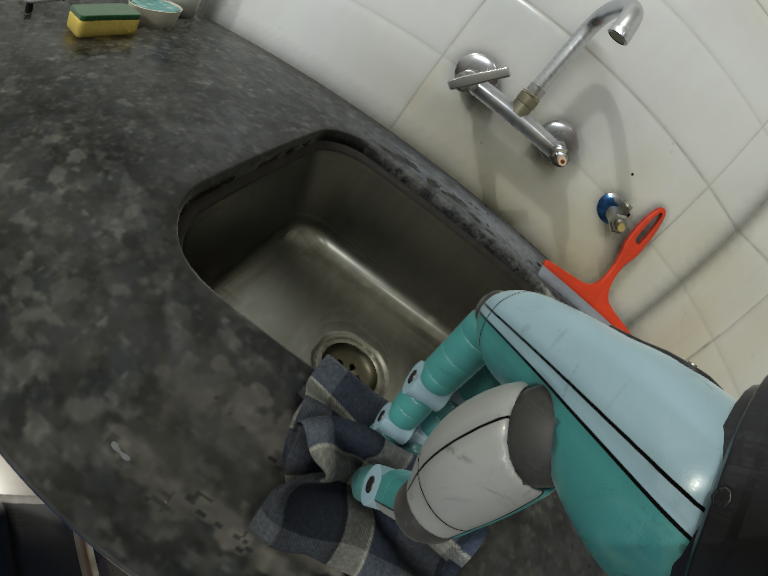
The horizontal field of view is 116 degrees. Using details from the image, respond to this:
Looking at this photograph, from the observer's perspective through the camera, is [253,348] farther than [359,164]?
No

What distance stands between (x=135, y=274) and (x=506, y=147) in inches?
20.36

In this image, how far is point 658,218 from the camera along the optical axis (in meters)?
0.490

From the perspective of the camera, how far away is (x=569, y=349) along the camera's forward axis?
0.082 meters

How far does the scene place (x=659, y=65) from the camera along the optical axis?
376 mm

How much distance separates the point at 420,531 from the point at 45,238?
0.812 feet

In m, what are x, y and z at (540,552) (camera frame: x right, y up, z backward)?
(0.114, -0.193, -0.213)

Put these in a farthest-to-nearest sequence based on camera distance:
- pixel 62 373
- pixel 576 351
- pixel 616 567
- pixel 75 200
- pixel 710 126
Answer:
pixel 710 126 → pixel 75 200 → pixel 62 373 → pixel 576 351 → pixel 616 567

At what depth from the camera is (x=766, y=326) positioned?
0.316 meters

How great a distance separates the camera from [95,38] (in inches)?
12.19

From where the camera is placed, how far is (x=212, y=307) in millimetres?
208

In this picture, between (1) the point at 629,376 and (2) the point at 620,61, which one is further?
(2) the point at 620,61

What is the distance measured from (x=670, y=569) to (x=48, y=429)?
0.699 ft

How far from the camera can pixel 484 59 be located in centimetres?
44.8

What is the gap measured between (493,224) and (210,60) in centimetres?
47.6

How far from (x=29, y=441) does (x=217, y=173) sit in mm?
243

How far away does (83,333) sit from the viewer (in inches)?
5.93

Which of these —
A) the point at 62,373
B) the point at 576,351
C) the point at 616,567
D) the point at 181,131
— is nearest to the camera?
the point at 616,567

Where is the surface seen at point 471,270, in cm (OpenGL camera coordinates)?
(12.7, 2.5, -53.7)

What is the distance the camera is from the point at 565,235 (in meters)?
0.569

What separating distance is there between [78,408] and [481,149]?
1.880 ft

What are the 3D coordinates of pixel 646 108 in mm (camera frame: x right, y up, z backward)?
(386, 264, -419)

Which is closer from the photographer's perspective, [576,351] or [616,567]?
[616,567]
